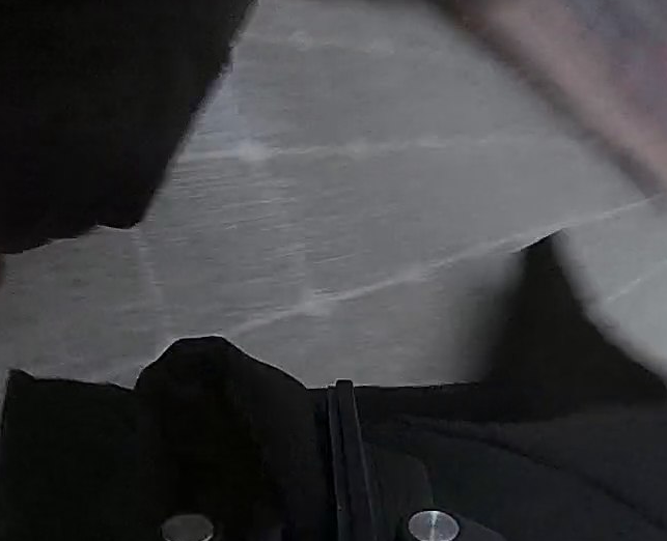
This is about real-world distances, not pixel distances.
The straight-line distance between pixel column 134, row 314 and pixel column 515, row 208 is 32 cm.
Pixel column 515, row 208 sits 46 cm from the camera.
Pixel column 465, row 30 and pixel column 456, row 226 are 24 cm apart.
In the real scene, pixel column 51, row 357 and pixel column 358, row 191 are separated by 20 cm, point to point.
